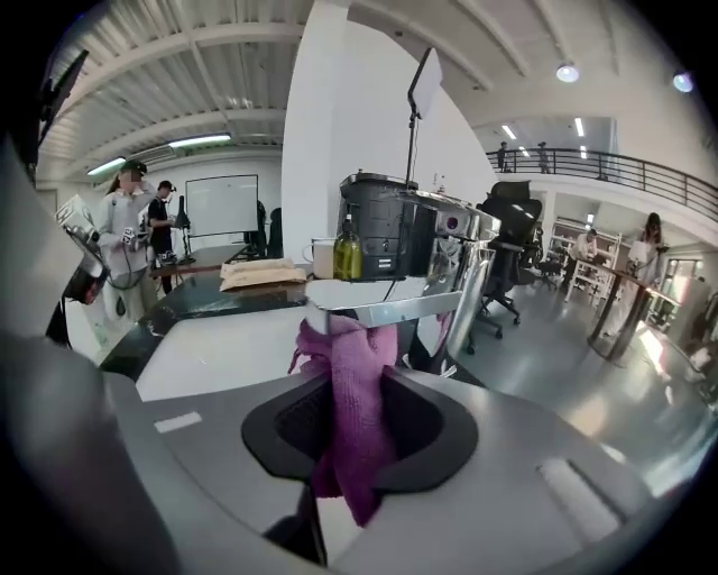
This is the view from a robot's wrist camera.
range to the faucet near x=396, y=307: 10.0 centimeters.
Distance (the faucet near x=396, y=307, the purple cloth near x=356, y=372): 4.6 centimeters.
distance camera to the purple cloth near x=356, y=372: 9.5 centimeters.
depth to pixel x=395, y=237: 121.6 centimeters.
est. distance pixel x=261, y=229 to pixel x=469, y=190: 319.7 centimeters.
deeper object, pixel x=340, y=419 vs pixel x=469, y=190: Pixel x=469, y=190.
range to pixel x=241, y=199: 214.7 centimeters.
